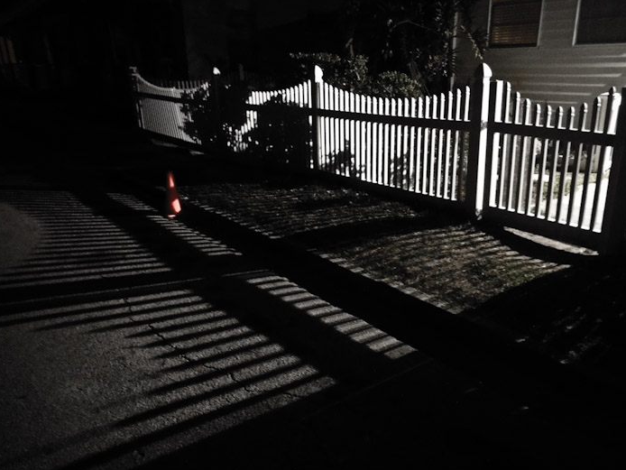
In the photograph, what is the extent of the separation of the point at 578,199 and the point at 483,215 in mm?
1572

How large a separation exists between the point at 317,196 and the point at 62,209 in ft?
12.2

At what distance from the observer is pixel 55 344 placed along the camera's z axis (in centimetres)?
368

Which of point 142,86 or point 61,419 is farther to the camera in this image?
point 142,86

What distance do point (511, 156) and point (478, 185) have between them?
49 cm

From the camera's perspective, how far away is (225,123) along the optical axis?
419 inches

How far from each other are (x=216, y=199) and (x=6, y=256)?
2837 millimetres

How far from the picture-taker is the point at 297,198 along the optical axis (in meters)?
7.39

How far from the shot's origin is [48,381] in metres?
3.22

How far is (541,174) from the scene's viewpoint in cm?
506

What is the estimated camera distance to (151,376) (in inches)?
128

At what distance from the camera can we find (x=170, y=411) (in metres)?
2.89

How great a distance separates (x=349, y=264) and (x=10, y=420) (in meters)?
2.91

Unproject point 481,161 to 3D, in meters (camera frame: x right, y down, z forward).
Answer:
(1.89, -0.82, 5.62)

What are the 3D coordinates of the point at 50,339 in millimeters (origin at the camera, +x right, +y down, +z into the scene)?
(-1928, 771, 3743)

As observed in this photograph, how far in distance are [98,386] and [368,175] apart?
16.5ft

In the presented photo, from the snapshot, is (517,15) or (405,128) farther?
(517,15)

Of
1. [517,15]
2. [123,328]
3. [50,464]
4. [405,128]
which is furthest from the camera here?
[517,15]

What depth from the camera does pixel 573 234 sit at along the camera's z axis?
491 centimetres

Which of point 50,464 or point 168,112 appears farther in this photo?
point 168,112

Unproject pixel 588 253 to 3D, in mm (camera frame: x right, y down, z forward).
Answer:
(2699, 176, 4875)

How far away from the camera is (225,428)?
108 inches

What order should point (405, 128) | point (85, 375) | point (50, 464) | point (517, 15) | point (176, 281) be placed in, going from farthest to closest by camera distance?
point (517, 15) > point (405, 128) > point (176, 281) > point (85, 375) > point (50, 464)
